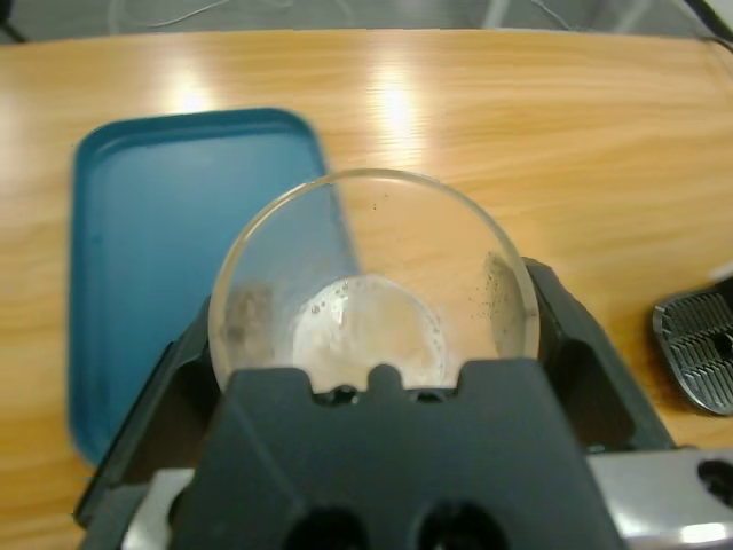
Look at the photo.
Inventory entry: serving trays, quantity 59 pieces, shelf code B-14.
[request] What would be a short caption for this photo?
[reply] Robot gripper holding a clear cup
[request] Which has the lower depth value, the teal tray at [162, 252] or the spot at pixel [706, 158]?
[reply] teal tray at [162, 252]
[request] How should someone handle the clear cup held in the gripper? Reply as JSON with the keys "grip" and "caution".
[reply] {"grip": "Hold it gently but securely by the sides and keep it upright", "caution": "Avoid squeezing hard or tipping it, since it may break or spill"}
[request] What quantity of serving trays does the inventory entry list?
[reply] 59 pieces
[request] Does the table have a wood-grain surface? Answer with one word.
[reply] Yes
